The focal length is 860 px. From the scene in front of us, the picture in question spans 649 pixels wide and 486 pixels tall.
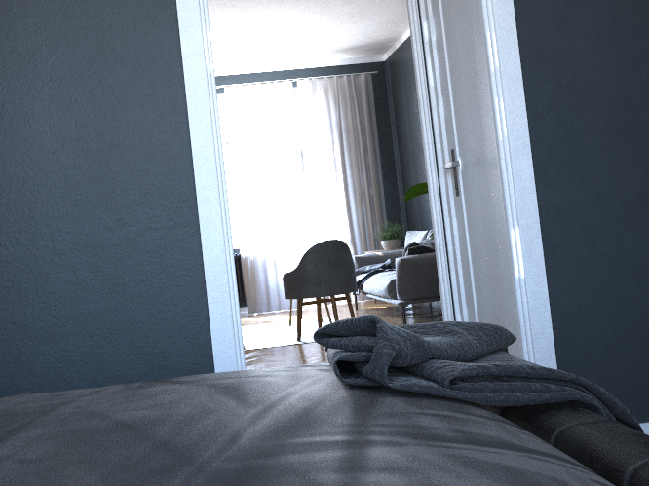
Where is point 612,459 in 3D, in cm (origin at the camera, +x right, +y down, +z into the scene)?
(34, 26, 106)

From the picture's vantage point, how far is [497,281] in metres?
3.50

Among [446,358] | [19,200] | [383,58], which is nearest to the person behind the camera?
[446,358]

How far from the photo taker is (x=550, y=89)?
3.09 meters

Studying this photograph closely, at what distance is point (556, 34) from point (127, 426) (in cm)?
241

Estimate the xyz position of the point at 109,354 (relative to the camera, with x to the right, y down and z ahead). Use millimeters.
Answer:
(-717, 370, 2868)

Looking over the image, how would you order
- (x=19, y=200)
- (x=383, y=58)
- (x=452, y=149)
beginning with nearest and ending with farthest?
1. (x=19, y=200)
2. (x=452, y=149)
3. (x=383, y=58)

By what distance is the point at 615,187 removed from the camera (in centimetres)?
312

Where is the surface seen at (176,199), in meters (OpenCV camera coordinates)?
(-0.50, -0.15, 2.90)

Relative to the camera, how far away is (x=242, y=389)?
4.54 ft

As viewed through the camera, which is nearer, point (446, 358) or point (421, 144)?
point (446, 358)

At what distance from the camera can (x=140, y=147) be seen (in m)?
2.89

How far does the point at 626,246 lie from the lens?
3.13m

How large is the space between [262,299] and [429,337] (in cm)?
896

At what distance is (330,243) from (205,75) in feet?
13.8

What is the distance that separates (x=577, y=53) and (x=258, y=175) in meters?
7.53

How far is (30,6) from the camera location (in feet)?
9.30

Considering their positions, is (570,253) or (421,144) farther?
(421,144)

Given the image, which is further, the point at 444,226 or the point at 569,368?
the point at 444,226

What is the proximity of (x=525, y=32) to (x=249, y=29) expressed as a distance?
5.91 meters

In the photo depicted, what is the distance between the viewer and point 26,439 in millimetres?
1211

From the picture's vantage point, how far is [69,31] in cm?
285

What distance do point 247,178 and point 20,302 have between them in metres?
7.65
